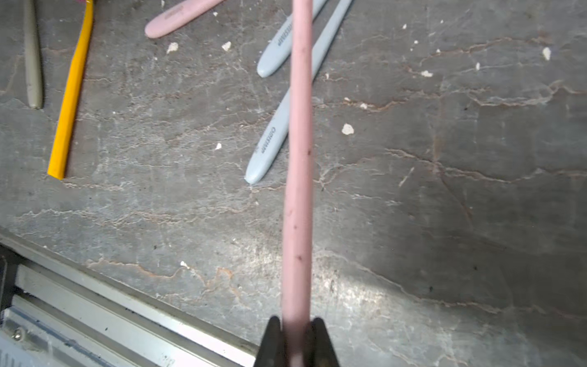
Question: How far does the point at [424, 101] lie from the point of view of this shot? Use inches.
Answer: Roughly 6.4 inches

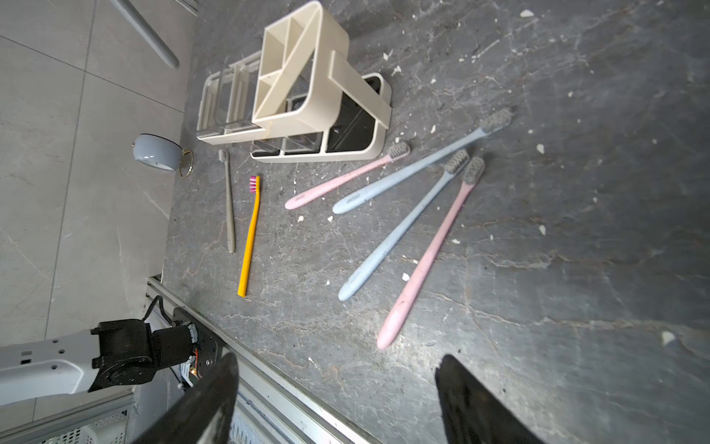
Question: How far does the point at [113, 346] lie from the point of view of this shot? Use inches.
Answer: Roughly 14.8 inches

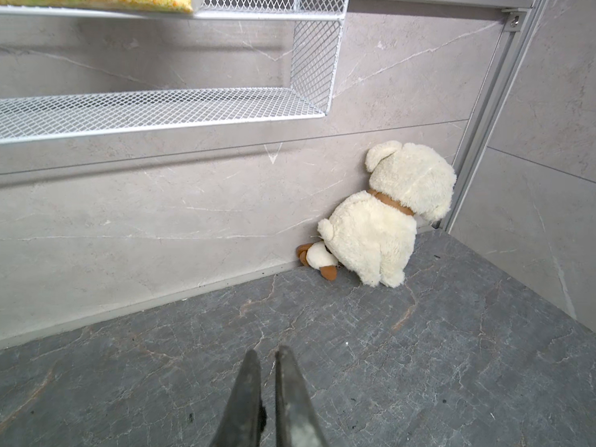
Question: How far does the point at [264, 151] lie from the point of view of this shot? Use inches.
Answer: Roughly 16.4 inches

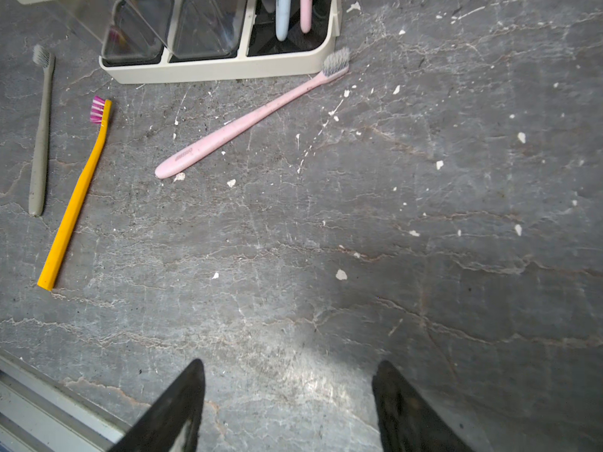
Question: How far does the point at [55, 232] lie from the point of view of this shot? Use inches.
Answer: Roughly 9.6 inches

